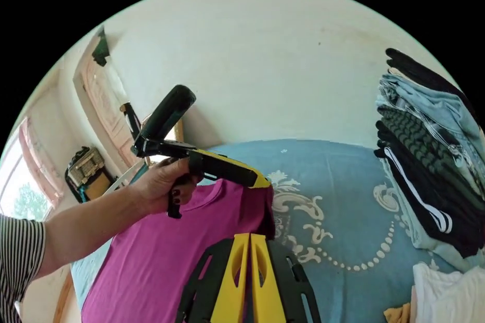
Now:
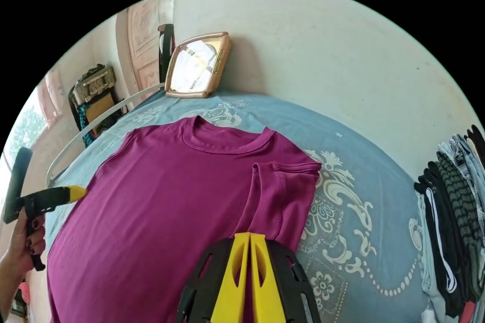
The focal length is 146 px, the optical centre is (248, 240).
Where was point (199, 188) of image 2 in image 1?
[181, 238]
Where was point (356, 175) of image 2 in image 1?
[302, 178]
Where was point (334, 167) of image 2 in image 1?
[279, 183]
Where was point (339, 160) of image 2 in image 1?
[284, 174]
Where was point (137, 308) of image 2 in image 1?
out of view
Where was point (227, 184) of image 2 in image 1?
[198, 229]
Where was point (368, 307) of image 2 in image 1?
[335, 286]
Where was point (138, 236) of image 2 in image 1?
[148, 279]
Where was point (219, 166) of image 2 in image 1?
[192, 218]
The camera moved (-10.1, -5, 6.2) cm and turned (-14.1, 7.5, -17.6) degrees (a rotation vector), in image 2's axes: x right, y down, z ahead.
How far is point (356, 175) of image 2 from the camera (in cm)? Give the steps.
In image 1: (302, 178)
Lens distortion: too large to triangulate
Depth by eye ≈ 27.4 cm
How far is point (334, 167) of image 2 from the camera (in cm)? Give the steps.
In image 1: (279, 183)
Lens distortion: too large to triangulate
Depth by eye ≈ 27.6 cm
